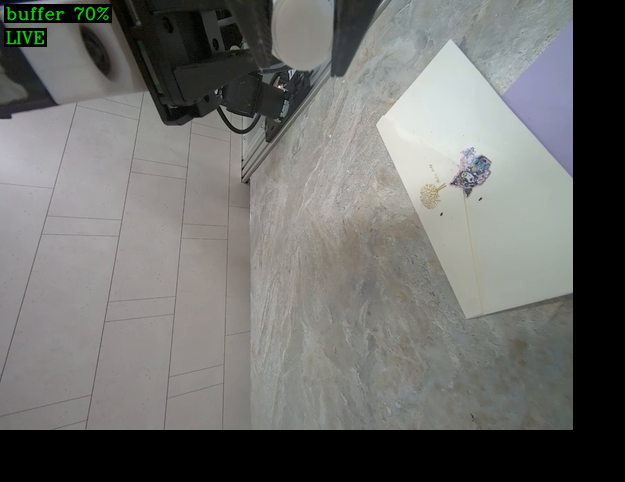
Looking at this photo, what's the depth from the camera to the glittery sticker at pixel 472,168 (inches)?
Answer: Estimated at 7.6 inches.
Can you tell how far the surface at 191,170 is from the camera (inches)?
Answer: Approximately 29.4 inches.
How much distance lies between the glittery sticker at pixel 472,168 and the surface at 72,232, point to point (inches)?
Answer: My estimate is 29.7 inches.
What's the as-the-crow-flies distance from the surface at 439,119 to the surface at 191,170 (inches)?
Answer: It comes to 26.9 inches.
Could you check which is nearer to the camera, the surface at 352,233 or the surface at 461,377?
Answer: The surface at 461,377 is nearer.
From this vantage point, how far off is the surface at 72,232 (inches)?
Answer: It's about 23.2 inches away.
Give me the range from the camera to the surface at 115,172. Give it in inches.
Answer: Around 25.9 inches.
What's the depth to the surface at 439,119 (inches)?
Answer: Roughly 8.7 inches.
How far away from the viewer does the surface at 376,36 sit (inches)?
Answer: The camera is 12.2 inches from the surface at 376,36.
